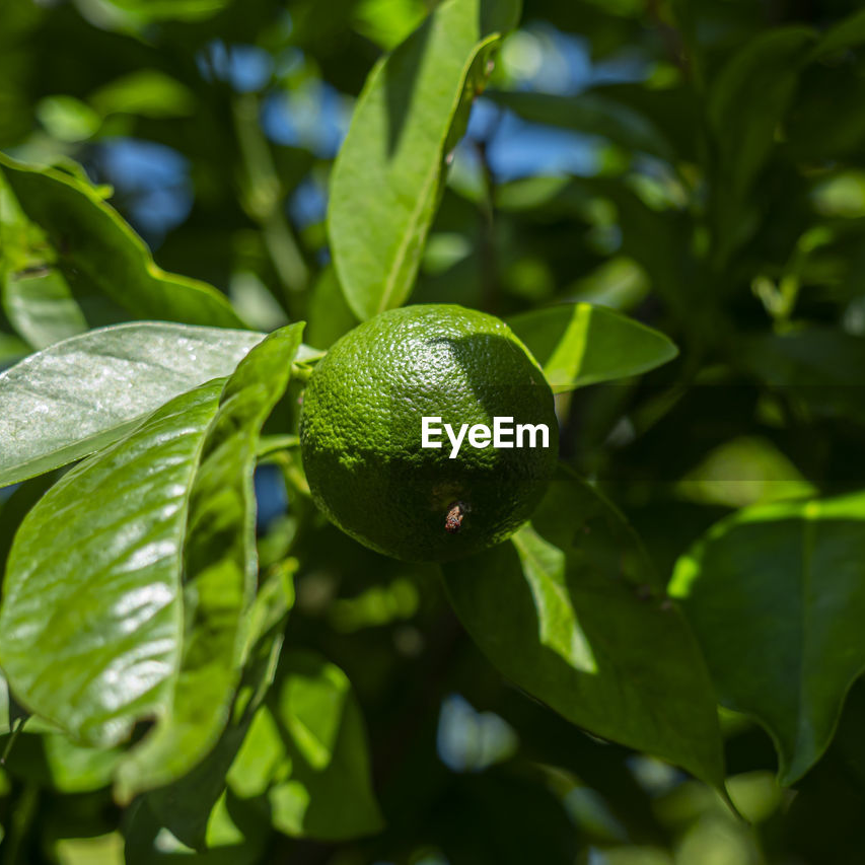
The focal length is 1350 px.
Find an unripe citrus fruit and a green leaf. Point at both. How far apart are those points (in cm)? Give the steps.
Unripe citrus fruit: pixel (389, 431), depth ≈ 29.5 cm
Green leaf: pixel (217, 573), depth ≈ 24.4 cm
Offset in the image plane ≈ 3.5 cm
Depth offset = 29.5 - 24.4 = 5.1 cm
Distance = √(offset in the image plane² + depth offset²) = √(3.5² + 5.1²) = 6.2 cm
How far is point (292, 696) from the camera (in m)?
0.38
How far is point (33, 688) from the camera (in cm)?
24.2
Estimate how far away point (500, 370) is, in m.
0.30
